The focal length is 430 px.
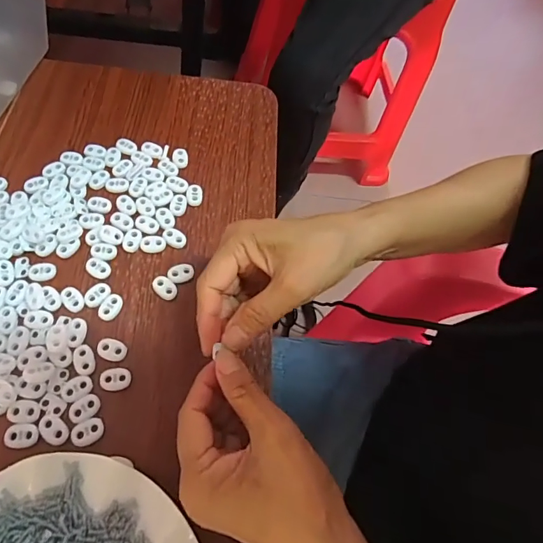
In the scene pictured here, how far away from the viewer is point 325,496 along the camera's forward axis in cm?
24.4

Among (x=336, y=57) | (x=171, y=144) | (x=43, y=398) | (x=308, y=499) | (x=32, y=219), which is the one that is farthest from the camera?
(x=336, y=57)

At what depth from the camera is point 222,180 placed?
41.9 cm

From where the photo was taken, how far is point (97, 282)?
0.341m

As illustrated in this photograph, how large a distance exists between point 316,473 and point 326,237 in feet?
0.441

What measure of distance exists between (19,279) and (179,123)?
232 millimetres

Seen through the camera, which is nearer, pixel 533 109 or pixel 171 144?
pixel 171 144

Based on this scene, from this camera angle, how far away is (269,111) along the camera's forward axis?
0.461 meters

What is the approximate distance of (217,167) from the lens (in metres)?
0.424

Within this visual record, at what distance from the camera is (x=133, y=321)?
0.339 m

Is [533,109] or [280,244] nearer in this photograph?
[280,244]

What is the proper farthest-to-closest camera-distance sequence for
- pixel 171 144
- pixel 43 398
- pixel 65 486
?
pixel 171 144 > pixel 43 398 > pixel 65 486

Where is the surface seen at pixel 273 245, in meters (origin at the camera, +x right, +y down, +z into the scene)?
(0.000, -0.019, 0.284)

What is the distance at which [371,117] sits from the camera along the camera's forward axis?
1252mm

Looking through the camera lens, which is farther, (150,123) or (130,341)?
(150,123)

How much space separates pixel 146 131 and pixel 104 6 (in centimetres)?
116.3

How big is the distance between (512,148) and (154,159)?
5.400 feet

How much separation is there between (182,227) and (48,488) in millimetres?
223

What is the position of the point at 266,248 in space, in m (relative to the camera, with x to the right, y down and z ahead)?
(-0.005, -0.017, 0.285)

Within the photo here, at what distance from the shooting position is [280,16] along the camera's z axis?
0.869 meters

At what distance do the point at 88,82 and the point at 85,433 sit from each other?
36.6 centimetres

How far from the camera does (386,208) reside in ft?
1.044

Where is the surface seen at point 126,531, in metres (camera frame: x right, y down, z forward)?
(-0.091, 0.158, 0.272)
